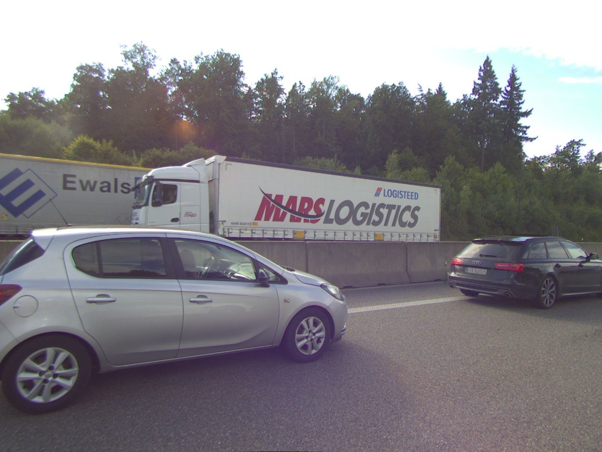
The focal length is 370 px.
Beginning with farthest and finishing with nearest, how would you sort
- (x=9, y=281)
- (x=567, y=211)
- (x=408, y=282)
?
(x=567, y=211), (x=408, y=282), (x=9, y=281)

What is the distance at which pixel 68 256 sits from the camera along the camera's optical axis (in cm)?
307

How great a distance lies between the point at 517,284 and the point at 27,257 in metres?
7.99

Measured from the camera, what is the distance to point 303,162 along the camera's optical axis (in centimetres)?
4441

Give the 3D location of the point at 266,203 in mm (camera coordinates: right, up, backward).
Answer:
(-1486, 928, -15808)

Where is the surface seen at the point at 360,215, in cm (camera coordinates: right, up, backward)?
(296, 49, -1877)

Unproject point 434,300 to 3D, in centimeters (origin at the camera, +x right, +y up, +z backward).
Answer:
(282, -152, -802)

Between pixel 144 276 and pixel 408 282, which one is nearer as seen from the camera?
pixel 144 276

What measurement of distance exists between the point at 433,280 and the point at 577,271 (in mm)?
3381

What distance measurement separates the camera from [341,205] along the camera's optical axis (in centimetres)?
1811

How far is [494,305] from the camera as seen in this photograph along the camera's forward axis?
770 centimetres

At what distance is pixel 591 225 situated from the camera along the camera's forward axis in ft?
230

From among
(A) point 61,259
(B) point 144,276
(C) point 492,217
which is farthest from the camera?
(C) point 492,217

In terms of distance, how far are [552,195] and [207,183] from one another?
3217 inches

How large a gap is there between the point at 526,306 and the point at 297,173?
35.7 ft

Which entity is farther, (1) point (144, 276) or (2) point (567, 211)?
(2) point (567, 211)

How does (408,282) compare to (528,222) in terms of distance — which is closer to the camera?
(408,282)

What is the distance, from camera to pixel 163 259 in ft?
11.2

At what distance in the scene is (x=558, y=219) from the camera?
6234cm

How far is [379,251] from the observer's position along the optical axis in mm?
10584

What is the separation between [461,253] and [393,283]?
8.34 feet

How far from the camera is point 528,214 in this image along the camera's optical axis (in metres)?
55.6

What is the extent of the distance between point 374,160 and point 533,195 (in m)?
29.4
